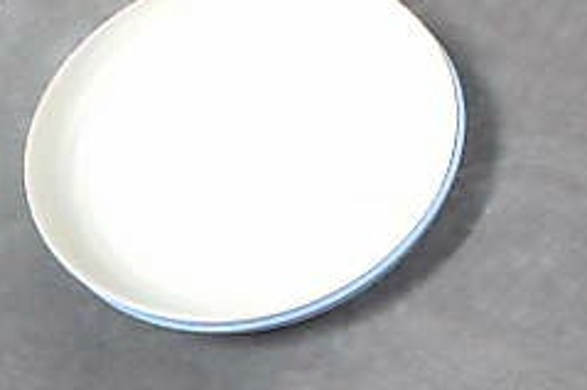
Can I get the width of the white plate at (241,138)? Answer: roughly 7.8 inches
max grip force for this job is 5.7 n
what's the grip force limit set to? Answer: 5.7 n
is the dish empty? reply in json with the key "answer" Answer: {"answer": "yes"}
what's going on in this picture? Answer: a round white dish with a blue outer edge is sitting on a plain grey surface.
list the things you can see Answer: a white and blue dish, a grey surface
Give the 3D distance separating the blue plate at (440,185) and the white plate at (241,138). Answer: I get 4.3 inches.
